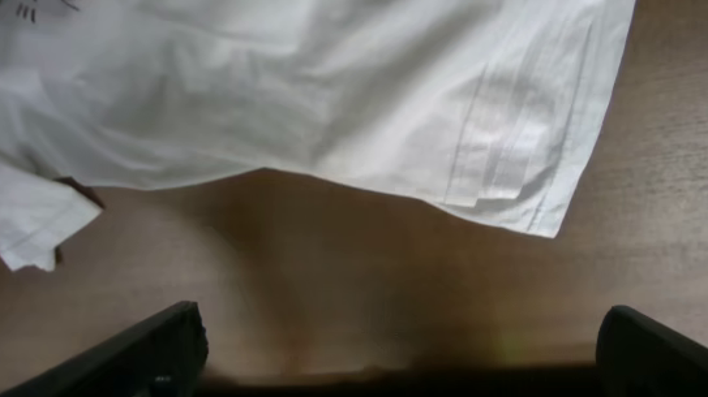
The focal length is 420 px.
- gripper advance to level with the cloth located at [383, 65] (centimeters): 18.8
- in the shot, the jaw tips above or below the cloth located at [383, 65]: below
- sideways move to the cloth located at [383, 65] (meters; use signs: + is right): -0.012
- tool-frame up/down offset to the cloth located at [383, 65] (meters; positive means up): 0.022
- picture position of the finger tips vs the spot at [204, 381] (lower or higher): higher
